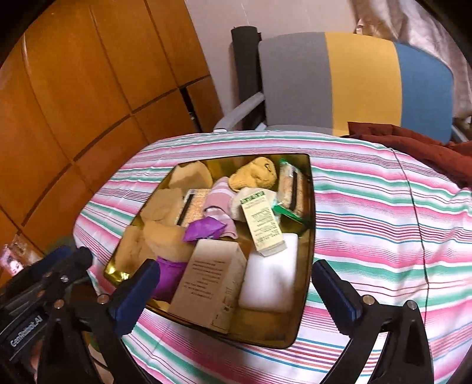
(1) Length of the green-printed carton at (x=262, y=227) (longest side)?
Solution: 7.3 cm
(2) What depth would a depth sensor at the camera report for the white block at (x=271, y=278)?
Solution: 18.2 cm
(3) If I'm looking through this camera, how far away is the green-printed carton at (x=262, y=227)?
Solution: 18.9 cm
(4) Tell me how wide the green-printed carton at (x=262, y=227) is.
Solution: 2.9 cm
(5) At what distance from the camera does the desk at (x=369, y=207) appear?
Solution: 22.6 cm
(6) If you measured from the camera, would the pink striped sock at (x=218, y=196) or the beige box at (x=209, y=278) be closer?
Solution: the beige box
